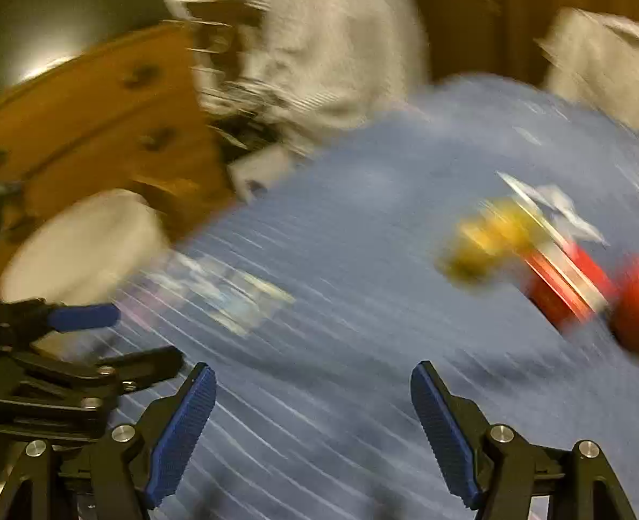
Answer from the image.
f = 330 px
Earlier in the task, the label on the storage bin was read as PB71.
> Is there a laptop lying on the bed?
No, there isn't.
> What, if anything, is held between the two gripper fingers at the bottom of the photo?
Nothing is held between them.
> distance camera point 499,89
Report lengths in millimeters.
It's roughly 768 mm from the lens.
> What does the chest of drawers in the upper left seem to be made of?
It seems to be made of wood.
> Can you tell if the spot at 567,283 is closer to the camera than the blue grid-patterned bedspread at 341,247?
Yes.
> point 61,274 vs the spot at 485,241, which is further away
The more distant is point 61,274.
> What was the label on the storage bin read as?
The label was read as PB71.
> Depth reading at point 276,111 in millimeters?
About 1008 mm.
